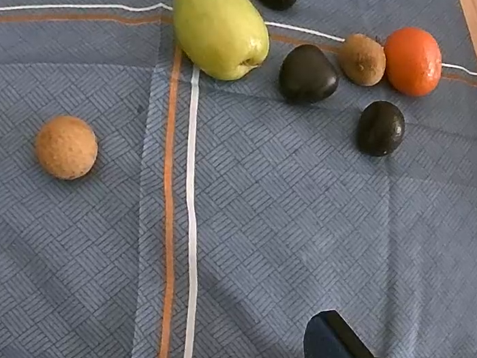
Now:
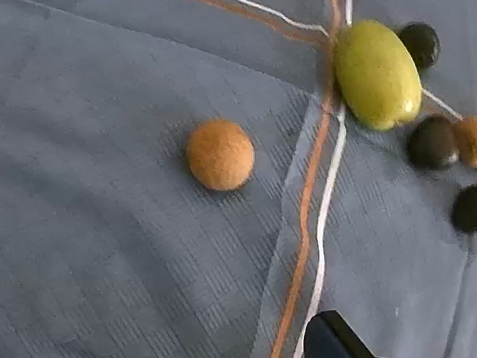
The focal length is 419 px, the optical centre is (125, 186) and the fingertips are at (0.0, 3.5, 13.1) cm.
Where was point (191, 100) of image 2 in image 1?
[45, 109]
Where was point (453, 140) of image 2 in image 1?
[327, 63]
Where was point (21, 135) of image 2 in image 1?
out of view
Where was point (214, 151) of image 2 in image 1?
[49, 145]
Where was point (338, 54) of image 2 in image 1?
[174, 23]
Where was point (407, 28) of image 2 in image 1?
out of view
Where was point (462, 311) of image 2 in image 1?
[398, 242]
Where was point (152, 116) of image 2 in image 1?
[13, 132]
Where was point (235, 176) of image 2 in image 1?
[76, 162]
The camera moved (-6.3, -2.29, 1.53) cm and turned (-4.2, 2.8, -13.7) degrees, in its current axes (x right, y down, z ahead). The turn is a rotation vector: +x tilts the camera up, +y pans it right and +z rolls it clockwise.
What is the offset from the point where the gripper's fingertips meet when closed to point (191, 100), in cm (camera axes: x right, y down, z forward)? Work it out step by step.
Same point in image 1: (45, 109)
Lens distortion: small
With the camera's turn undone = (45, 109) rotated by (4.2, -2.8, 13.7) degrees = (47, 56)
Parallax in x = 47 − 191 = -144 px
Pixels from centre = 47 − 125 = -78 px
Depth = (focal length × move right − pixels from centre × move ahead) ÷ parallax = (419 × (-6.3) − (-78) × 1.53) ÷ (-144) = (-2639.7 − (-119.34)) ÷ (-144) = -2520.36 ÷ (-144) = 17.5 cm
Right of the camera = (x − centre x) × depth ÷ focal length = (191 − 125) × 17.5 ÷ 419 = 2.8 cm
Down from the camera = (y − centre y) × depth ÷ focal length = (100 − 186) × 17.5 ÷ 419 = -3.6 cm
Offset = (right, down, depth) − fingertips = (2.8, -3.6, 17.5) − (0.0, 3.5, 13.1) = (2.8, -7.1, 4.4) cm
If I closed now, would that point be between the fingertips? no
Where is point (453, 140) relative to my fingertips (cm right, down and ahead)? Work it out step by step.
Same point in image 1: (327, 63)
Lens distortion: too large to triangulate
Depth ≈ 15.6 cm
Right of the camera ≈ 15.9 cm
Down from the camera ≈ -2.2 cm
Offset = (right, down, depth) − fingertips = (15.9, -2.2, 15.6) − (0.0, 3.5, 13.1) = (15.9, -5.7, 2.5) cm
If I closed now, would that point be between the fingertips? no
